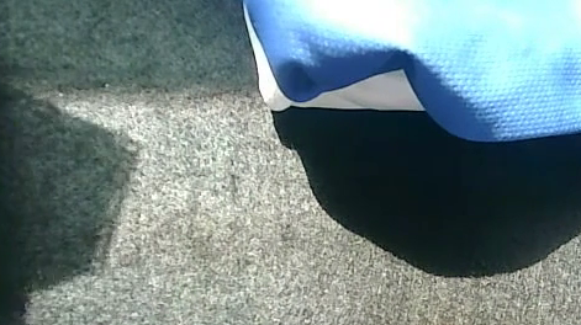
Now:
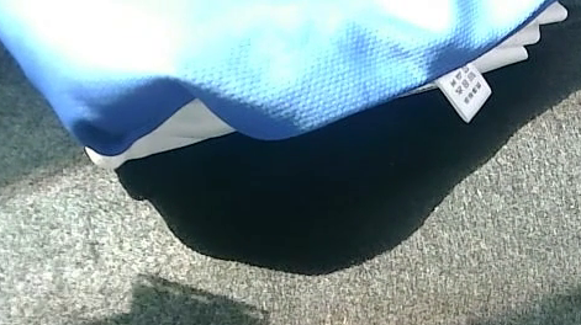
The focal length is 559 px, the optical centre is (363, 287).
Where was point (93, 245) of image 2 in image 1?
[233, 178]
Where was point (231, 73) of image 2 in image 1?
[460, 64]
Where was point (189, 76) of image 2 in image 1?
[425, 56]
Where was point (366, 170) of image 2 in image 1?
[507, 188]
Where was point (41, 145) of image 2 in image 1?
[207, 64]
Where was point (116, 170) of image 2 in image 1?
[275, 112]
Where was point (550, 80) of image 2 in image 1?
out of view
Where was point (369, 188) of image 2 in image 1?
[504, 207]
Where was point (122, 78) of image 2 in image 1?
[359, 35]
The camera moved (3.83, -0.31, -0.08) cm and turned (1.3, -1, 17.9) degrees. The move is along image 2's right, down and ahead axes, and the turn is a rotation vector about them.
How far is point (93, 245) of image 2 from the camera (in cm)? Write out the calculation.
Same point in image 1: (233, 178)
Lens distortion: small
With the camera's turn undone = (233, 178) rotated by (-1.3, 1, -17.9) degrees = (219, 235)
Shift in x = 219 - 93 = 126 px
Pixels from centre = 219 - 363 = -144 px
Depth = (focal length × move right - pixels from centre × move ahead) / shift = (559 × 3.83 - (-144) × (-0.08)) / 126 = (2140.97 - 11.52) / 126 = 2129.45 / 126 = 16.9 cm
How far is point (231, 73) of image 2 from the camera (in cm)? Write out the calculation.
Same point in image 1: (460, 64)
Lens distortion: small
With the camera's turn undone = (460, 64) rotated by (-1.3, 1, -17.9) degrees = (398, 58)
Shift in x = 398 - 231 = 167 px
Pixels from centre = 398 - 363 = 35 px
Depth = (focal length × move right - pixels from centre × move ahead) / shift = (559 × 3.83 - 35 × (-0.08)) / 167 = (2140.97 - (-2.8)) / 167 = 2143.77 / 167 = 12.8 cm
